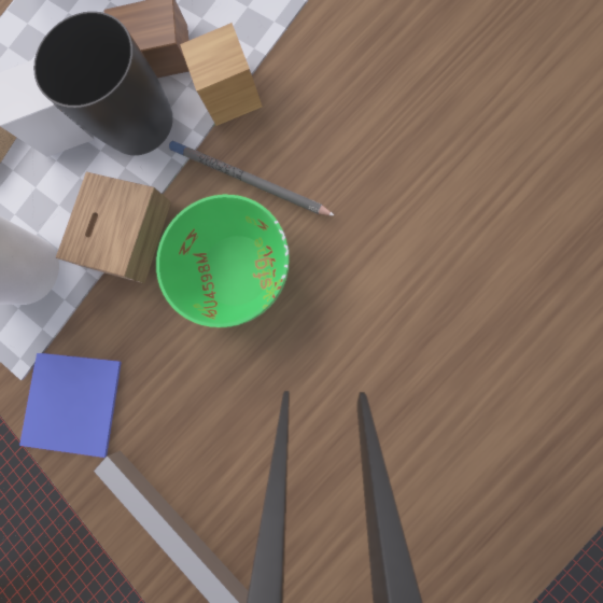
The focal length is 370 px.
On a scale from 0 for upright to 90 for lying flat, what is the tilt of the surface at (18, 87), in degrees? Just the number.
90
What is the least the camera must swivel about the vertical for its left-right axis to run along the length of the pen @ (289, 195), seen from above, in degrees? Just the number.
27
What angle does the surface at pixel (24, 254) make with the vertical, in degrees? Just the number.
7
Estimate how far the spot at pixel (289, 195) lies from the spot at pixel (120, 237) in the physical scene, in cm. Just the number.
12
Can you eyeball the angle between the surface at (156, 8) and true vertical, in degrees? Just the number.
90
